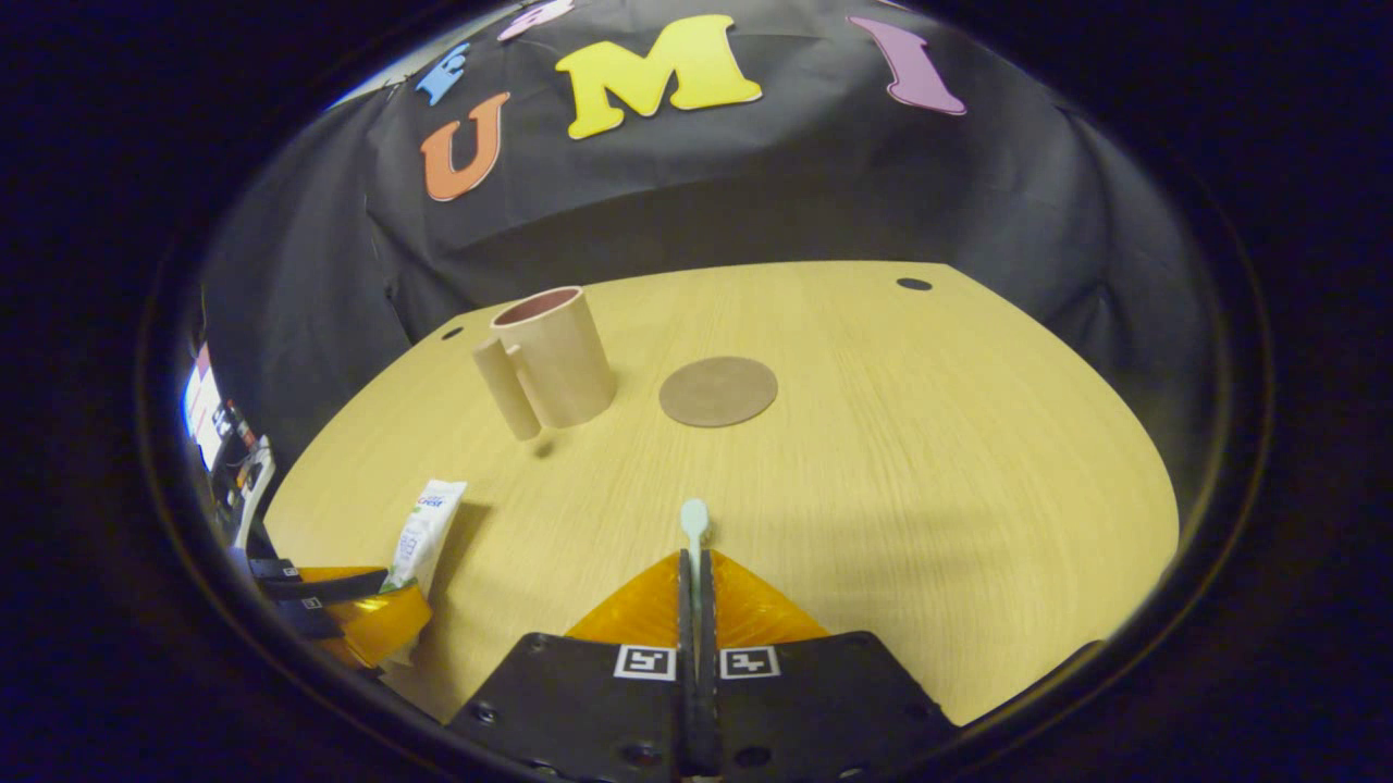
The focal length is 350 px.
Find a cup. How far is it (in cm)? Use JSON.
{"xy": [550, 357], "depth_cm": 20.7}
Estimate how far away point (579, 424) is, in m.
0.25
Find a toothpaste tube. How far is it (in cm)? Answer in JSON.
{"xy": [427, 527], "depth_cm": 14.0}
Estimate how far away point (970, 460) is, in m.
0.16
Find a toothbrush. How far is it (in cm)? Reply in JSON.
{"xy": [693, 520], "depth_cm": 14.9}
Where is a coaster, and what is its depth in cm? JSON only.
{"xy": [718, 390], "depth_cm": 26.4}
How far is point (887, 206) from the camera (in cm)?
41.1
